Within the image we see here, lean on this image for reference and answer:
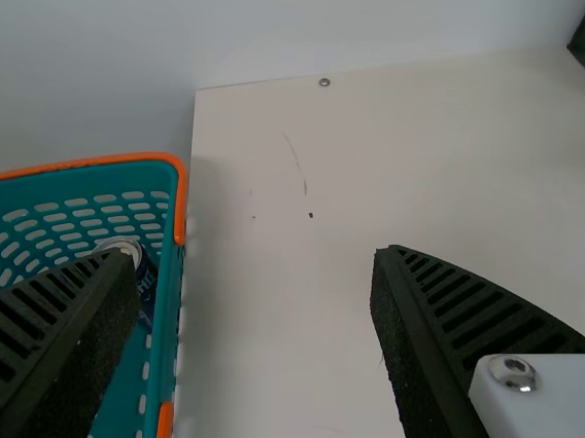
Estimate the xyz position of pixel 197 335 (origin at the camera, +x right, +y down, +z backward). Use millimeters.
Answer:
(-83, 101, -345)

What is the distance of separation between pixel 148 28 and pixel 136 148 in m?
0.197

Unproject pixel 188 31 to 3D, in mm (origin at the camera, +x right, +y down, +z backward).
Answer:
(-121, -220, -466)

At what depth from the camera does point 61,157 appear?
1.985 feet

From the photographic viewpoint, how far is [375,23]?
0.479 metres

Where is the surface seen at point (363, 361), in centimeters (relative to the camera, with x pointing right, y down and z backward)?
(5.7, 11.5, -32.3)

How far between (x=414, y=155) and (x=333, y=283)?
17.6cm

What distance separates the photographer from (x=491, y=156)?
1.412ft

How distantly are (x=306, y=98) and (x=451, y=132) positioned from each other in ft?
0.580

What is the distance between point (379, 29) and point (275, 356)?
394 mm

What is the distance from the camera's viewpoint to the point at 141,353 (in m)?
0.483

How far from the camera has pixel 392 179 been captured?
0.423m

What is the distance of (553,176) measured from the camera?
410 mm

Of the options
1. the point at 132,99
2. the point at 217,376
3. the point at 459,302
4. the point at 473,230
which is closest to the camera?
the point at 459,302

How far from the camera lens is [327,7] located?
0.459m

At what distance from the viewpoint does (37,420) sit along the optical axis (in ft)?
0.211

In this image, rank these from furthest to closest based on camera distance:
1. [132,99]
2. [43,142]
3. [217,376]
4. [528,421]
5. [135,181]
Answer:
[43,142]
[132,99]
[135,181]
[217,376]
[528,421]

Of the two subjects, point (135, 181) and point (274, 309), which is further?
point (135, 181)

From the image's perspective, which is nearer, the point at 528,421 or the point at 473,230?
the point at 528,421

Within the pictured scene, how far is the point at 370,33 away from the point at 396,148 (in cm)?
15.5

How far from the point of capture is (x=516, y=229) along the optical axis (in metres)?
0.380

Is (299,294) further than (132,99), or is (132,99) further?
(132,99)

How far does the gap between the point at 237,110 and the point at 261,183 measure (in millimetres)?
125
